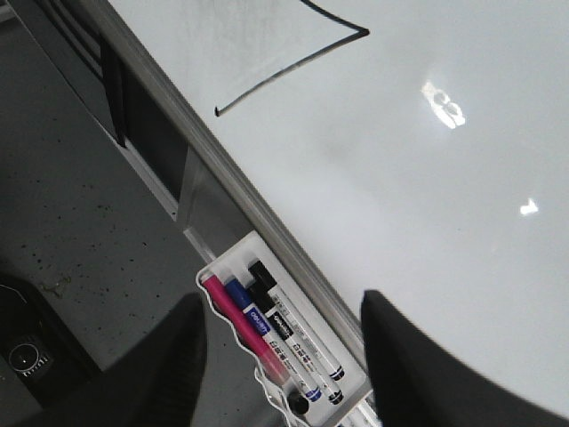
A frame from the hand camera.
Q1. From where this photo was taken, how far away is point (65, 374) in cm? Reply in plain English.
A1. The camera's distance to point (65, 374) comes out to 82.5 cm.

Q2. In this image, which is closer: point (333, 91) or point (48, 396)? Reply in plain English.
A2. The nearer to the camera, of point (333, 91) and point (48, 396), is point (333, 91).

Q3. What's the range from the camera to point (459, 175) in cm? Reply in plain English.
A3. From the viewpoint of this photo, point (459, 175) is 25.0 cm away.

